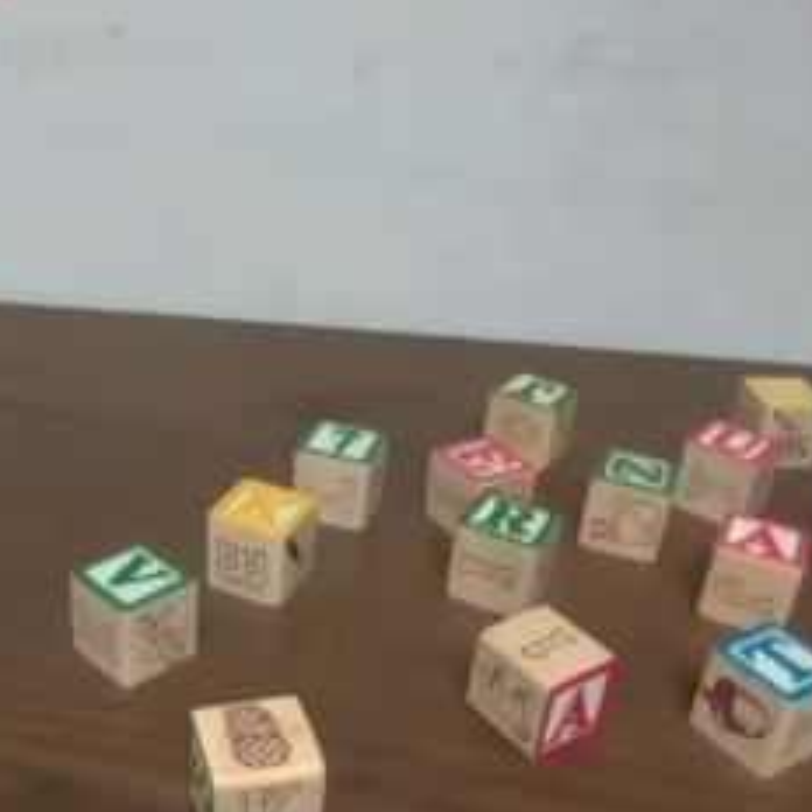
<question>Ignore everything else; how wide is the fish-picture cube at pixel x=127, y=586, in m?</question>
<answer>0.039 meters</answer>
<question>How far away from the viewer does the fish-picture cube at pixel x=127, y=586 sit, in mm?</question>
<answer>359 millimeters</answer>
